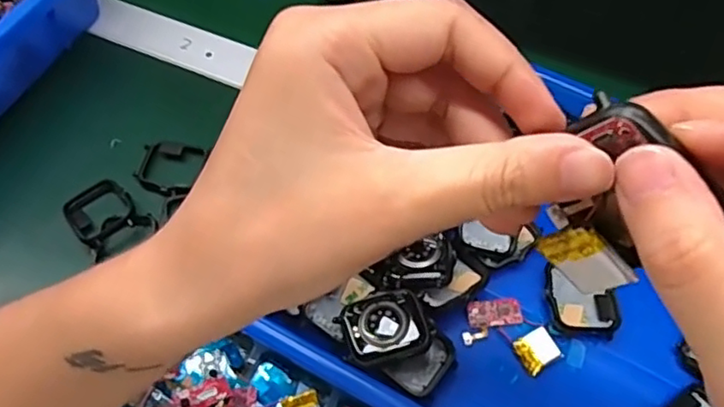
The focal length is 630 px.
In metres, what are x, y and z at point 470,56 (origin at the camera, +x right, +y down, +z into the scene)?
(0.027, -0.037, 0.159)

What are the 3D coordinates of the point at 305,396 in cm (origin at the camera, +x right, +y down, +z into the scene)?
(-2.9, 9.9, 32.2)

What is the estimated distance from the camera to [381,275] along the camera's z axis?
1.125ft

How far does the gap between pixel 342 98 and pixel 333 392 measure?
0.213 metres

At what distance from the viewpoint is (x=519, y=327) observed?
34.4cm

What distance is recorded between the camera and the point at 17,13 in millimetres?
399

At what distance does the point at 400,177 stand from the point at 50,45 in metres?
0.383

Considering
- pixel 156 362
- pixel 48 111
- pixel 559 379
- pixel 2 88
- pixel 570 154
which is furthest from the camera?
pixel 48 111

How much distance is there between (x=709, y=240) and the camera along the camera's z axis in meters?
0.132

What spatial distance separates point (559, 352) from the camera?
335mm

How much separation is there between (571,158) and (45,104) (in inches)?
19.97

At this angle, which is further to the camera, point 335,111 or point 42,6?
point 42,6

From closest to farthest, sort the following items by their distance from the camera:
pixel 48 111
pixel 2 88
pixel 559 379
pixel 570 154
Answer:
1. pixel 570 154
2. pixel 559 379
3. pixel 2 88
4. pixel 48 111

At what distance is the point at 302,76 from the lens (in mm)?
150

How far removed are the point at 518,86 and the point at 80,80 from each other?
504 mm

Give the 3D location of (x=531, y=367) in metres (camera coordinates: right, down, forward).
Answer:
(0.089, 0.085, 0.331)

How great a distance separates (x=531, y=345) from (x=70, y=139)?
0.460m

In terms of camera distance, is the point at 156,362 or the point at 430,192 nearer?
the point at 430,192

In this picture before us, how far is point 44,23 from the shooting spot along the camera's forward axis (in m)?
0.420

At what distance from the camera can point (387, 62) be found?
157mm

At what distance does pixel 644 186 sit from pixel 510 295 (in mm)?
219

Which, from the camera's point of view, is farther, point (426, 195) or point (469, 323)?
point (469, 323)

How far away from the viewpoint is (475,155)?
0.151 metres
